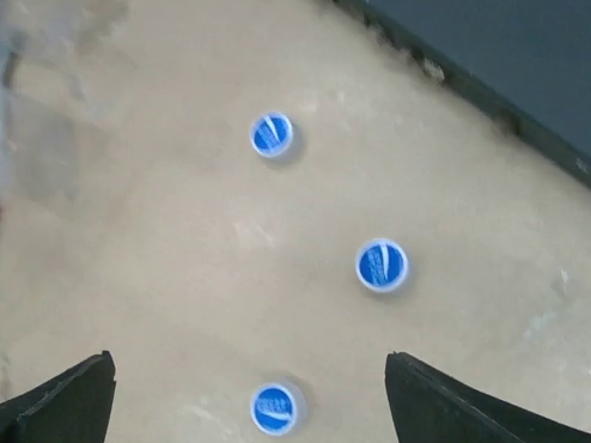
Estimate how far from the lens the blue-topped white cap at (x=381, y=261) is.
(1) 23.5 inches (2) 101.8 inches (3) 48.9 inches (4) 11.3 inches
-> (4) 11.3 inches
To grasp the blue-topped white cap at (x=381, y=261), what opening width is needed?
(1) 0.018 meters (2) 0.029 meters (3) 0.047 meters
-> (2) 0.029 meters
